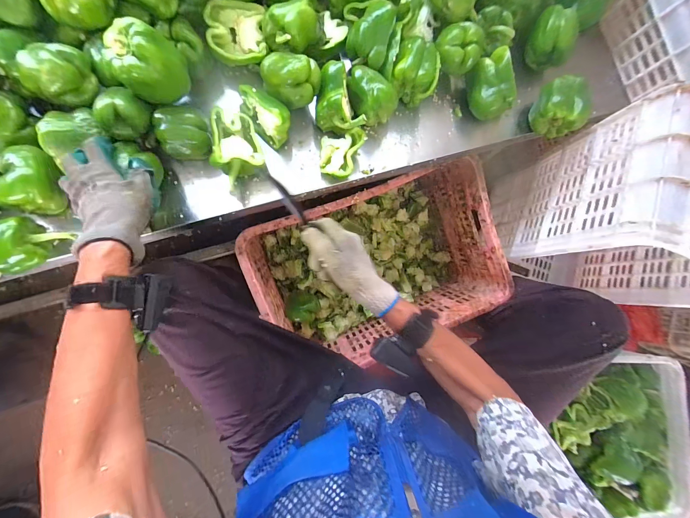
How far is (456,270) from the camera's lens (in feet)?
2.748

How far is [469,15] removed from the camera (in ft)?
1.568

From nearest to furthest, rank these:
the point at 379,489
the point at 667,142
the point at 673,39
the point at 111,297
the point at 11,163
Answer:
the point at 379,489 < the point at 111,297 < the point at 11,163 < the point at 667,142 < the point at 673,39

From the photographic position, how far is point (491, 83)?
49.6cm

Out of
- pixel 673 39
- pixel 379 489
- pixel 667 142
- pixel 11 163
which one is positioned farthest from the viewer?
pixel 673 39

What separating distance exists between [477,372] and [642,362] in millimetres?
570

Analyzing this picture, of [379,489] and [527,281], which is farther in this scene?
[527,281]

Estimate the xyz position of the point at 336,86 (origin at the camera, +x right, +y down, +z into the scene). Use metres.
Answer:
(-0.013, -0.274, 0.465)

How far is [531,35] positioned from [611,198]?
0.328 m

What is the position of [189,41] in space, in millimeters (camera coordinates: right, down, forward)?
(-231, -323, 436)

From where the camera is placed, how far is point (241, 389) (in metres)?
0.420

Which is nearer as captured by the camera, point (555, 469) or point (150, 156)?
point (555, 469)

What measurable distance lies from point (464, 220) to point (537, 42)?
35.0 cm

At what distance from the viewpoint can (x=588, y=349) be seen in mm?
446

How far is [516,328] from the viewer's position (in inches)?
23.66

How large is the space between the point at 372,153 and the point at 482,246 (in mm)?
338

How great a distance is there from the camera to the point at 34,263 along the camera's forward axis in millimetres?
403

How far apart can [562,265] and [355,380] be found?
83.6 cm

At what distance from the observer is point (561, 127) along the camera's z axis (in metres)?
0.533

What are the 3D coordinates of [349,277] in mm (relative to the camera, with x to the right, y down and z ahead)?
(6, 24, 388)

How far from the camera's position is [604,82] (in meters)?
0.597

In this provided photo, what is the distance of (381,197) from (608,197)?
1.536ft

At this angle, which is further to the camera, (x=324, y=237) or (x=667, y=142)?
(x=667, y=142)
